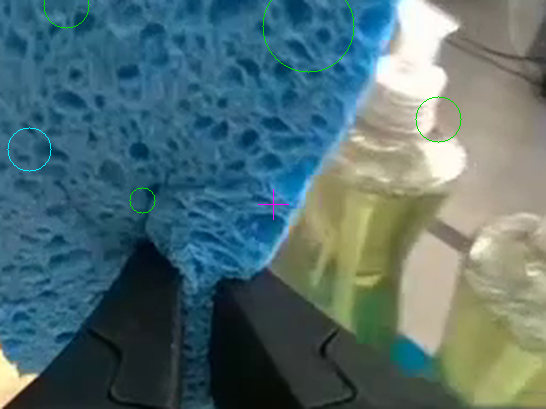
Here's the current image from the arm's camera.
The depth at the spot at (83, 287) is 11 cm.
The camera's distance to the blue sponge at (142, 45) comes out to 8 cm.
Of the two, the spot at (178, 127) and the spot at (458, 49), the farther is the spot at (458, 49).
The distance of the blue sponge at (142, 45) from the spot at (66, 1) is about 1 cm.
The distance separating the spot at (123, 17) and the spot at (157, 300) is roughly 3 cm.
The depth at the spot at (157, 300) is 8 cm.
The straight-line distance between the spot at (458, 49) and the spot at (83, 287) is 311 cm.
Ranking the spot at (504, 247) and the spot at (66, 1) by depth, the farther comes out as the spot at (504, 247).
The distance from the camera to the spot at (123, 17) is 8 cm.
